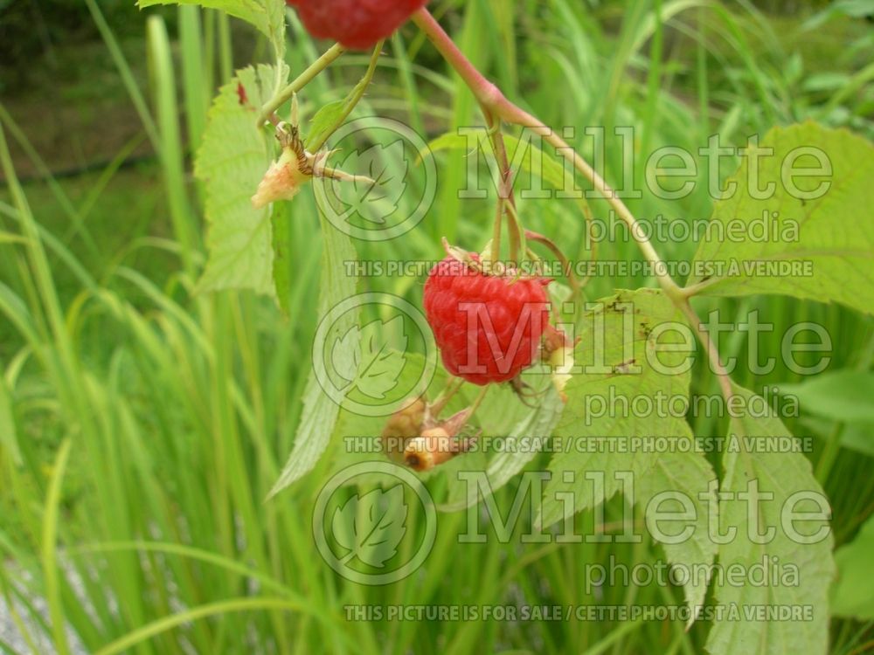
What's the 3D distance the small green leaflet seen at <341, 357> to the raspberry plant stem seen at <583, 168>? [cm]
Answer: 4.9 centimetres.
